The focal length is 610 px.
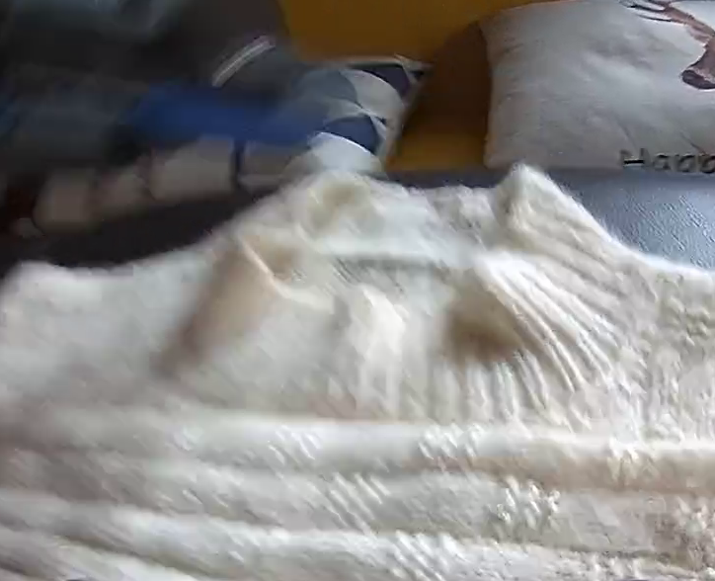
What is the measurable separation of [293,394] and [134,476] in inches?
1.98

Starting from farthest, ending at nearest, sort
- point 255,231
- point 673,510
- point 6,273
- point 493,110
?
point 493,110
point 6,273
point 255,231
point 673,510

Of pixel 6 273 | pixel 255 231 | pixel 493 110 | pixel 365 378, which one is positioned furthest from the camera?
pixel 493 110

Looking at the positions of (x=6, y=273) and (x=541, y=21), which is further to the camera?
(x=541, y=21)

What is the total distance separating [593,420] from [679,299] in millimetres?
48

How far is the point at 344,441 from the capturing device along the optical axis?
0.472 ft

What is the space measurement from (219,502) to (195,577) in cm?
2.0

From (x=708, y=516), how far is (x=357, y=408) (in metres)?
0.09

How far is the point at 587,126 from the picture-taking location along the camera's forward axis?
1.558 ft

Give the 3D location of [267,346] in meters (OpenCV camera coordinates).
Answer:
(-0.027, 0.017, 0.182)

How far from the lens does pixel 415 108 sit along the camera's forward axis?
743 millimetres

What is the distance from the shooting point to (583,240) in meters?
0.17

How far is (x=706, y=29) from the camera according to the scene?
1.509 ft

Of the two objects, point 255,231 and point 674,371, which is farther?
point 255,231

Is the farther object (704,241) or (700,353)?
(704,241)

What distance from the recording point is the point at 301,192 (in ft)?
0.78

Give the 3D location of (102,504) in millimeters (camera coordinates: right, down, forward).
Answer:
(-72, 57, 151)

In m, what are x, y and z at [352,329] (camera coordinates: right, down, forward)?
(-0.002, 0.011, 0.175)

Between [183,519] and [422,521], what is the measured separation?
0.06 metres

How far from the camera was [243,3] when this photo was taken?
0.77 m

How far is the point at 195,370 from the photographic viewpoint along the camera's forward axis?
184 millimetres

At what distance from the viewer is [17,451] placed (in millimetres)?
176

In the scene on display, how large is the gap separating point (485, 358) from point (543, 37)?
0.50m
